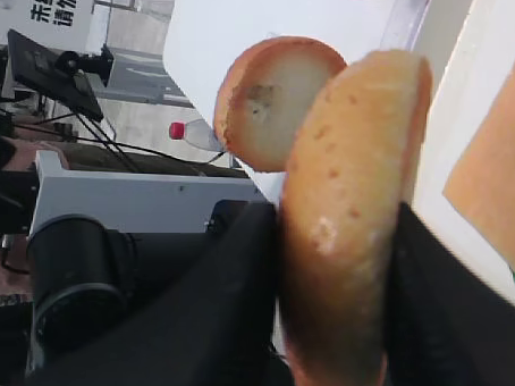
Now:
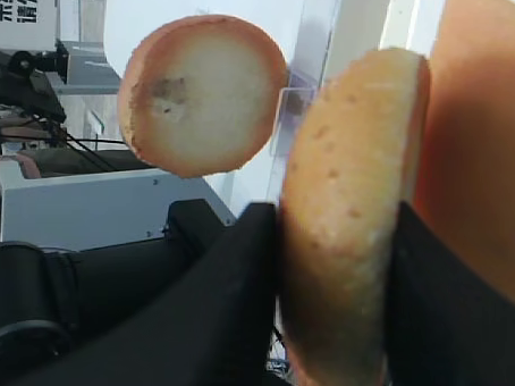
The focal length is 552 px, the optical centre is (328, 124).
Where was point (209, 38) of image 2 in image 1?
[297, 55]
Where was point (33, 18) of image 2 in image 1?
[69, 22]
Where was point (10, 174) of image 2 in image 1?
[50, 163]
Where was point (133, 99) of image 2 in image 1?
[232, 98]
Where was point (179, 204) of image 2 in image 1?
[226, 203]
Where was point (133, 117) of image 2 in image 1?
[229, 113]
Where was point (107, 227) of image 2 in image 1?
[130, 225]
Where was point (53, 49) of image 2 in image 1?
[99, 53]
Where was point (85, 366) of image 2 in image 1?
on the gripper
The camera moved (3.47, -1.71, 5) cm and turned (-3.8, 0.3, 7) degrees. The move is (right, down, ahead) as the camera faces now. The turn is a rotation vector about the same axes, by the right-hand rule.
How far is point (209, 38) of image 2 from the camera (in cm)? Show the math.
Same point in image 1: (297, 55)
Lens distortion: small
With the camera's turn undone = (297, 55) rotated by (3.8, -0.3, -7) degrees = (283, 22)
Shift in x = 283 - 209 = 74 px
Pixels from centre = 283 - 328 = -45 px
Depth = (focal length * move right - pixels from centre * move ahead) / shift = (552 * 3.47 - (-45) * 5) / 74 = (1915.44 - (-225)) / 74 = 2140.44 / 74 = 28.9 cm
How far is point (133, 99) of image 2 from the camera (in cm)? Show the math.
Same point in image 1: (232, 98)
Lens distortion: small
With the camera's turn undone = (232, 98) rotated by (3.8, -0.3, -7) degrees = (224, 73)
Shift in x = 224 - 133 = 91 px
Pixels from centre = 224 - 328 = -104 px
Depth = (focal length * move right - pixels from centre * move ahead) / shift = (552 * 3.47 - (-104) * 5) / 91 = (1915.44 - (-520)) / 91 = 2435.44 / 91 = 26.8 cm
